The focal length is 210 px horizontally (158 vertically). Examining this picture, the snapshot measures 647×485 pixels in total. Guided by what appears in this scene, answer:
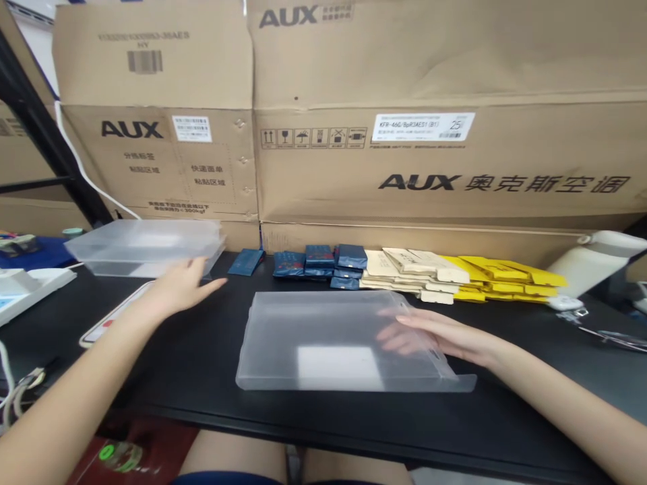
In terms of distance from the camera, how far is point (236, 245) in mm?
529

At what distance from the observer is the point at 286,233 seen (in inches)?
19.51

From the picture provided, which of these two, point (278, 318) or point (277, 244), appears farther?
point (277, 244)

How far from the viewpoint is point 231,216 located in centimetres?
46.2

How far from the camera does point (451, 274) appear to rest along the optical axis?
0.425m

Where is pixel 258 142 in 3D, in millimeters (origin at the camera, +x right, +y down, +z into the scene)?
(-119, -240, 373)

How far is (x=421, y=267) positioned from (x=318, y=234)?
220mm

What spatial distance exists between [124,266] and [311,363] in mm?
456

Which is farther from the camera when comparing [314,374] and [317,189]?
[317,189]

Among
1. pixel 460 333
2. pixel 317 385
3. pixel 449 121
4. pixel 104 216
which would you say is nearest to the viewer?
pixel 317 385

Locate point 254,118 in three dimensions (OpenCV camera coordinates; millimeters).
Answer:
(-119, -280, 349)

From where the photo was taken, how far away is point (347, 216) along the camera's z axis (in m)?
0.461

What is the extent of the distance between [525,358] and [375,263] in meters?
0.252

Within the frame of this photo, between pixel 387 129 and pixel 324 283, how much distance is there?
0.375 meters

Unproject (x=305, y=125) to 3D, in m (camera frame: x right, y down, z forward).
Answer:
(-0.032, -0.261, 0.360)

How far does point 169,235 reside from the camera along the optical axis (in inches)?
17.24

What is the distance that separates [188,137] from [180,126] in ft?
0.078

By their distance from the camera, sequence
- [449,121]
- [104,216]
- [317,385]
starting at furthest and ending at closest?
[104,216] > [449,121] > [317,385]

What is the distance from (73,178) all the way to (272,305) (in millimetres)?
547

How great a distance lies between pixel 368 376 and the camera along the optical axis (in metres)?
0.277

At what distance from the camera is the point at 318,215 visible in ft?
1.511

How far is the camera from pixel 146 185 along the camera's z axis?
41.1cm

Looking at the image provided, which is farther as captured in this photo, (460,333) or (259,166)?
(259,166)
